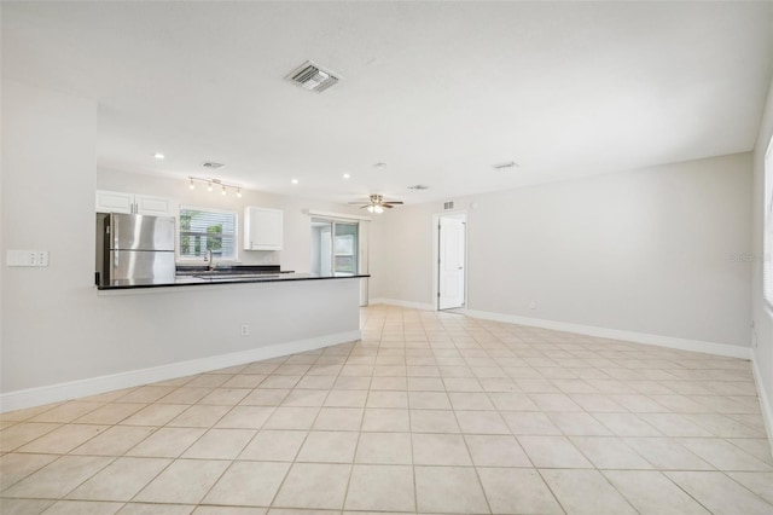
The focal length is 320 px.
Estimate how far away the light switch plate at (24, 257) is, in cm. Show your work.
Endpoints: (6, 258), (48, 258)
Physical span ≈ 33.0 cm
Span in the image = 48 - 6 = 42 px
Depth = focal length * physical span / span in the image = 320 * 33.0 / 42 = 251.4 cm
